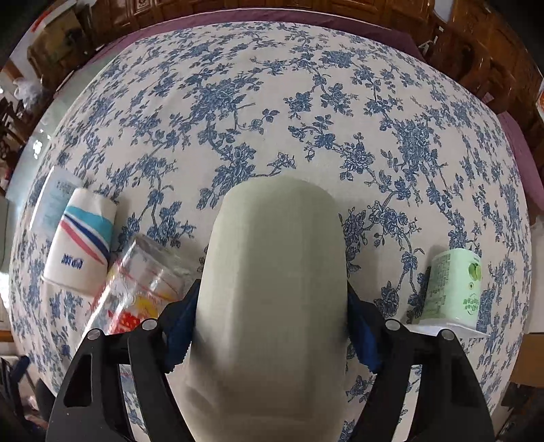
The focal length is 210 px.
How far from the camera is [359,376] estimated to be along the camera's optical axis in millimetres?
125

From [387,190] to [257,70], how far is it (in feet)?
0.69

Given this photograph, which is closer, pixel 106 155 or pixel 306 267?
pixel 306 267

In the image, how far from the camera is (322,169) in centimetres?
16.9

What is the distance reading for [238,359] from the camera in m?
0.07

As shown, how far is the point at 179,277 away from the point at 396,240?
0.543ft

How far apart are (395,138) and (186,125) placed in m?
0.22

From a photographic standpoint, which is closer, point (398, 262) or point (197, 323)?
point (197, 323)

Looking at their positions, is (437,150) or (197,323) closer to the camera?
(197,323)

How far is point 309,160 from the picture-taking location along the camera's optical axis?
17.1cm

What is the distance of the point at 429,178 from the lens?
0.539 ft

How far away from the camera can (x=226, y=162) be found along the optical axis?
0.17m

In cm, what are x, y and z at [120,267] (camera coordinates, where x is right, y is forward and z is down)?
(-9.0, 10.0, 2.3)

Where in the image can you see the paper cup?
(80, 241)

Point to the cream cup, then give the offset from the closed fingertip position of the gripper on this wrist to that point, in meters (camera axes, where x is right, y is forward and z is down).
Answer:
[272, 289], offset (0.000, -0.044, -0.011)

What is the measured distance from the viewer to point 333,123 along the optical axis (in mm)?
182

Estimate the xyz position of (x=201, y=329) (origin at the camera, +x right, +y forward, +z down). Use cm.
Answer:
(-3.1, 8.3, 4.5)

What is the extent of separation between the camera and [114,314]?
89 mm

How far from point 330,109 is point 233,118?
10.1cm

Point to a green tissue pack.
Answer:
[452,289]
